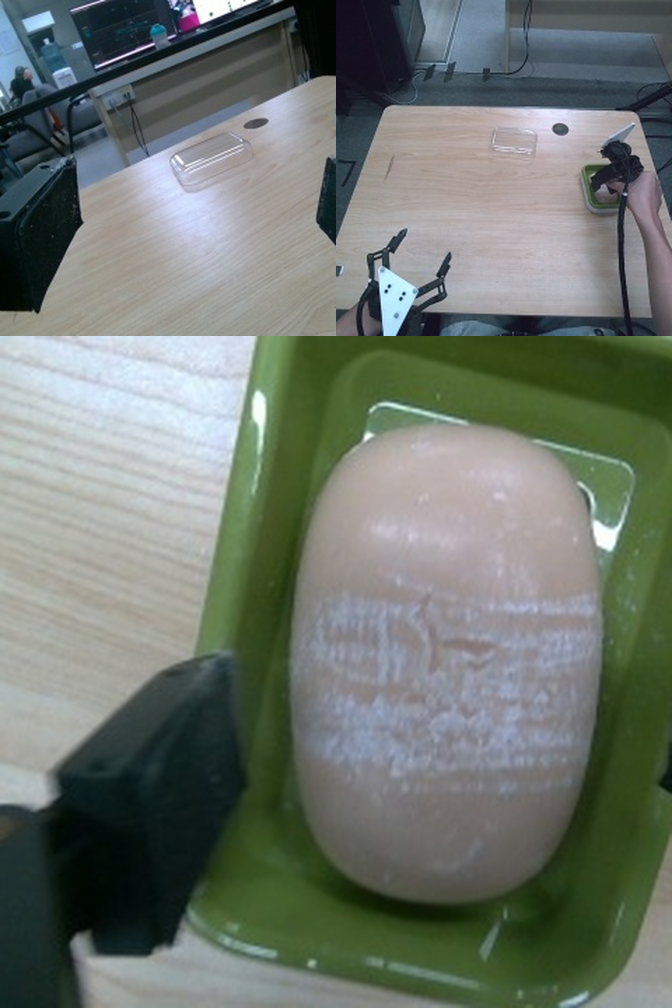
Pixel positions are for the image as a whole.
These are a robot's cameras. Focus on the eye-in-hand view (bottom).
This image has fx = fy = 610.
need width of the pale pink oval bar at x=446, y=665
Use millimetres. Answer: It's about 43 mm across.
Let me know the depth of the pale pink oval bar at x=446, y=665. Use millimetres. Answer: Its depth is about 79 mm.
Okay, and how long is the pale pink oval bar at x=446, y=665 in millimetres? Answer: Maybe 67 mm.
